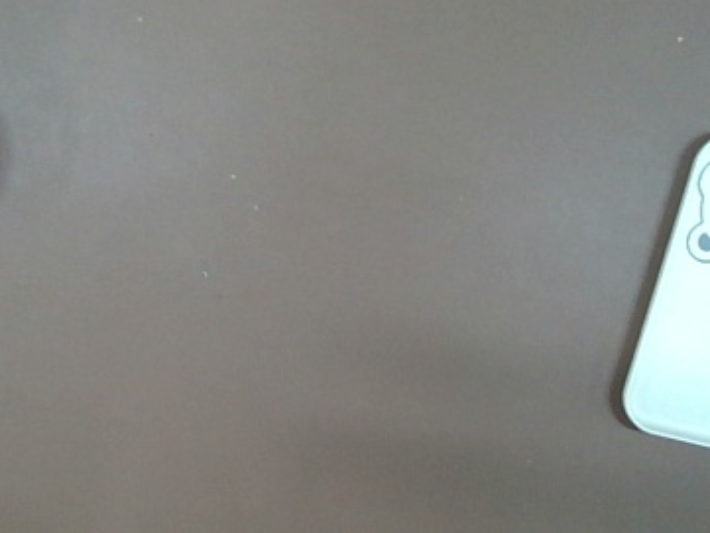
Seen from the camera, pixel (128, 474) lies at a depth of twenty-five inches.
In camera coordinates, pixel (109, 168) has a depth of twenty-five inches.
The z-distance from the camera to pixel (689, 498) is twenty-eight inches.
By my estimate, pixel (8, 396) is twenty-five inches from the camera.
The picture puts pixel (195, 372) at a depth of twenty-six inches.
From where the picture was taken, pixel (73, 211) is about twenty-five inches away.
